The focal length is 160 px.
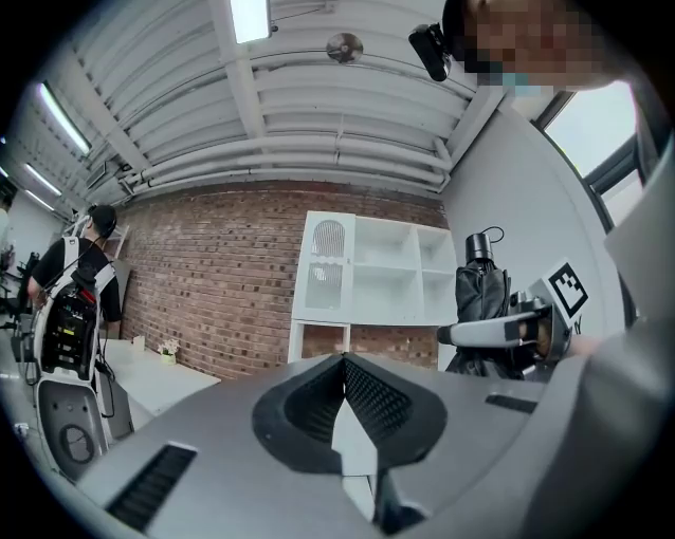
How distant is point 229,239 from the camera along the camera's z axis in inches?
48.10

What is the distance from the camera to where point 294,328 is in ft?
2.487

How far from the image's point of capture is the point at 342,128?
1.008 m

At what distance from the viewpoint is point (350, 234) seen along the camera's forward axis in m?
0.916

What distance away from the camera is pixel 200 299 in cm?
105.5

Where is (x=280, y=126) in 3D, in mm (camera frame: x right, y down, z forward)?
(-553, -1395, 1193)

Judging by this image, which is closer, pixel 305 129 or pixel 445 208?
pixel 305 129

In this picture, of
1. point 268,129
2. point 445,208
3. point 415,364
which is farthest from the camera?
point 445,208

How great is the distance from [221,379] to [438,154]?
9.062 ft

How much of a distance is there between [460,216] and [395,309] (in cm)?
111.4

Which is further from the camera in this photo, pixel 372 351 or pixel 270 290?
pixel 270 290

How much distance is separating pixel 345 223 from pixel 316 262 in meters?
0.302

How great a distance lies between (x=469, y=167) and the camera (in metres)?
1.074

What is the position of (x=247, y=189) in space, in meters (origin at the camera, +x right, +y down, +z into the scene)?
(-0.922, -0.816, 1.403)

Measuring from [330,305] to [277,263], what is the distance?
2.032ft

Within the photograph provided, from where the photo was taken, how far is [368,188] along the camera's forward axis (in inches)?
57.48

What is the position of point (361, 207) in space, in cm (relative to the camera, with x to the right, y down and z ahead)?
(21.4, -56.0, 137.4)

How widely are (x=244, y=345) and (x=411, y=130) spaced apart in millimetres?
2331

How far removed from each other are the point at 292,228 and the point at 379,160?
97.0cm

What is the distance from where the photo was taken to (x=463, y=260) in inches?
47.06

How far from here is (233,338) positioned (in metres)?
0.988

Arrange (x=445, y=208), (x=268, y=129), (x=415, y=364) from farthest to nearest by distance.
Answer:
(x=445, y=208) > (x=268, y=129) > (x=415, y=364)

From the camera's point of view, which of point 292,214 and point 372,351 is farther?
point 292,214
